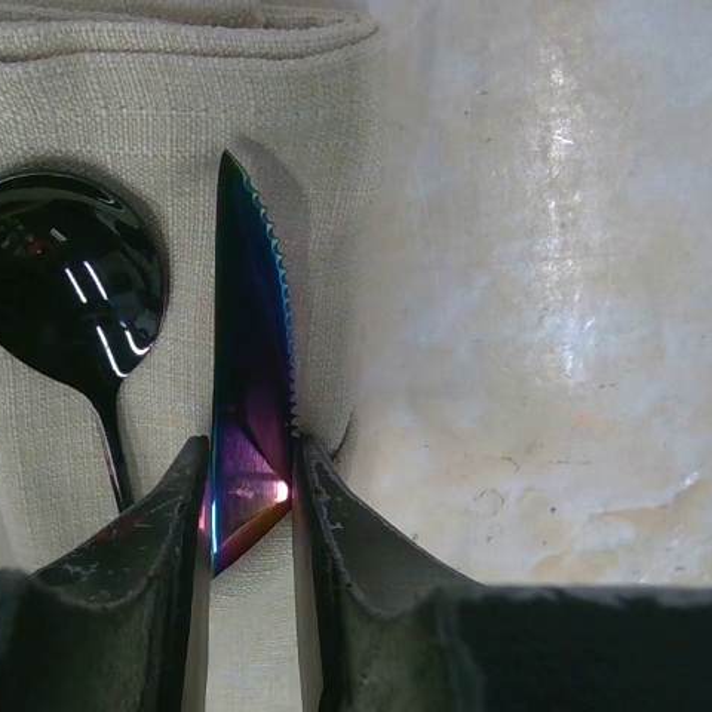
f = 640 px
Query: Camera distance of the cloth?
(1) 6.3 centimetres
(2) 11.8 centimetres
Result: 2
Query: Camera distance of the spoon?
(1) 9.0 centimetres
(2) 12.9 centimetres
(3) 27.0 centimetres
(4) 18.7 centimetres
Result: 2
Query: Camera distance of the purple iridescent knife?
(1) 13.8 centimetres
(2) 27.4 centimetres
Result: 1
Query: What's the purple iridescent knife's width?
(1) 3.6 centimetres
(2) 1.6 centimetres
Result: 2
